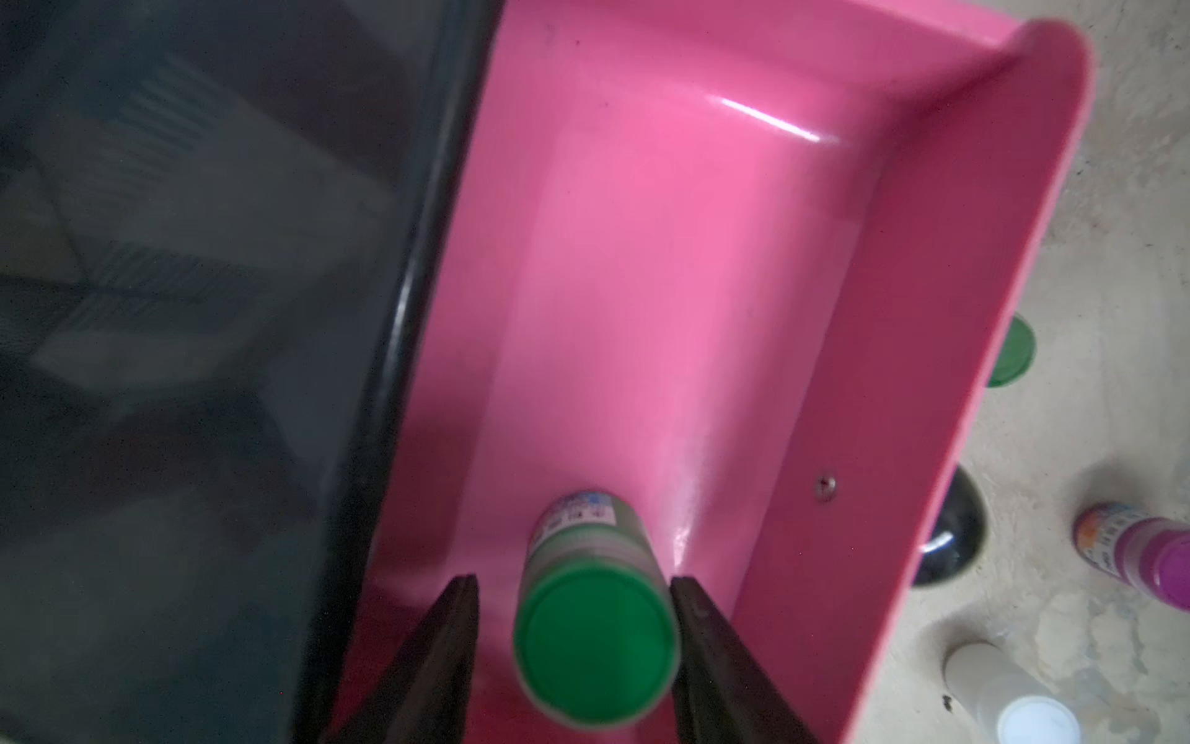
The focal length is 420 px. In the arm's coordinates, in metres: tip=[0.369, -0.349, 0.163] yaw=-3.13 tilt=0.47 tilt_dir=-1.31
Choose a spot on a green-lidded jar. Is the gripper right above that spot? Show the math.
Green-lidded jar: pixel (597, 624)
Where the gripper would land: (577, 597)
Gap right in the picture ≈ 0.006 m
Gap up in the picture ≈ 0.007 m (as if seen from straight overhead; perspective puts the point's pixel below the landing spot)
Picture right, in the arm's axes = (cos(yaw), sin(yaw)) = (cos(-3.13), sin(-3.13)) = (-1.000, -0.012)
Picture up, in the arm's axes = (-sin(yaw), cos(yaw)) = (0.012, -1.000)
Move = gap right * picture right + gap up * picture up = 0.006 * (-1.000, -0.012) + 0.007 * (0.012, -1.000) = (-0.006, -0.007) m
New position = tip + move = (0.369, -0.349) + (-0.006, -0.007) = (0.363, -0.356) m
Distance to move = sqrt((-0.006)^2 + (-0.007)^2) = 0.009 m
Lined up (within 0.02 m)? 0.009 < 0.02, so yes
